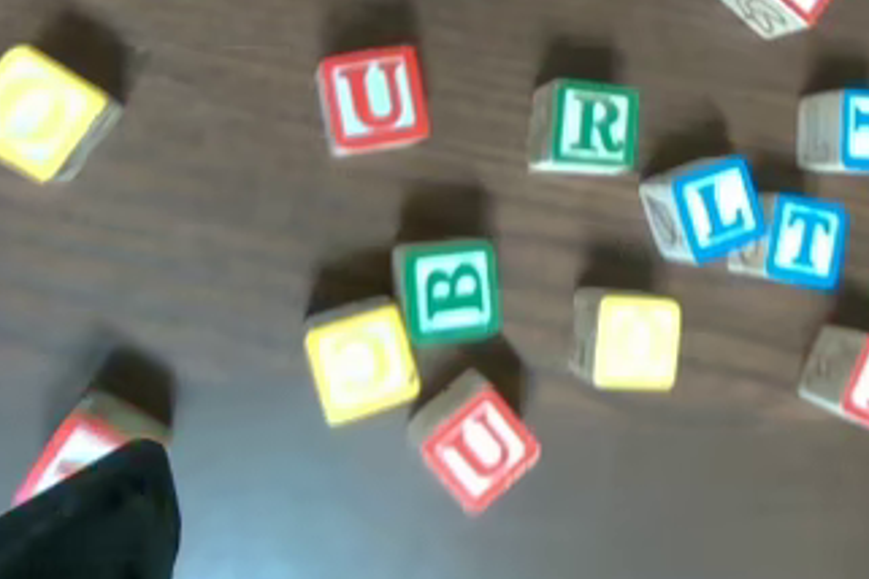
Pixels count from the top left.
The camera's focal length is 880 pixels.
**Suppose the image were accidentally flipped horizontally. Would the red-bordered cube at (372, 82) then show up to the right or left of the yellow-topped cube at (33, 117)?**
left

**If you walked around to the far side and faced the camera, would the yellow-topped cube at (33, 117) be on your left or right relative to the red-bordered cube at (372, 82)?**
right

